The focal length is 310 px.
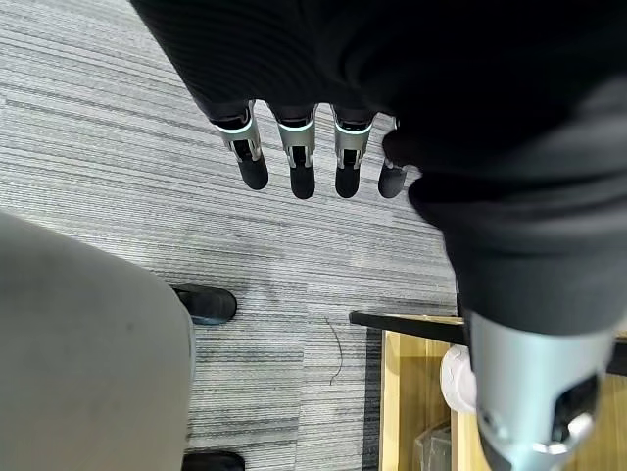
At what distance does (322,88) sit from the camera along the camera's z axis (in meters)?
0.081

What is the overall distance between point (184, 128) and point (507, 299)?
648mm

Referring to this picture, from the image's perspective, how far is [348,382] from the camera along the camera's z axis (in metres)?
0.637

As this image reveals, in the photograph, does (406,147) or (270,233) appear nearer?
(406,147)

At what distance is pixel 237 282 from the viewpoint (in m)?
0.575

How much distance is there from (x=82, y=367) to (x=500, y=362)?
14.7 centimetres

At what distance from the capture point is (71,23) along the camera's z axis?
0.537 meters

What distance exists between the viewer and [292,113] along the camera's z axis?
0.433ft

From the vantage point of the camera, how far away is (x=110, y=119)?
0.539 meters

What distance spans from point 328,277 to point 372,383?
24.6 cm

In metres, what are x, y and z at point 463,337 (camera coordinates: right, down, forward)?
(0.161, 0.094, 0.346)

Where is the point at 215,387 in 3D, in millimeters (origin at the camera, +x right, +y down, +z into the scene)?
(-186, 237, 544)

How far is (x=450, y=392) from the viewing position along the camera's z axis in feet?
1.172

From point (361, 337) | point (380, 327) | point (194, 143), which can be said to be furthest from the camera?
point (361, 337)

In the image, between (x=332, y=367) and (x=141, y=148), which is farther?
(x=332, y=367)

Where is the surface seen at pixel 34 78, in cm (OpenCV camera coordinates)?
(-47.6, -29.0, 50.5)

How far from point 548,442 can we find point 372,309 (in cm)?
61.1

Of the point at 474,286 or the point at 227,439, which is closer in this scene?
the point at 474,286

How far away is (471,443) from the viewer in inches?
15.19

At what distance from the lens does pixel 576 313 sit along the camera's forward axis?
56 millimetres

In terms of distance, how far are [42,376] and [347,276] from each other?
57.6cm

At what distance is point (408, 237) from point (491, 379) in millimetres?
687

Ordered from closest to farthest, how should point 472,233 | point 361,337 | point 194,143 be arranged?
point 472,233 → point 194,143 → point 361,337
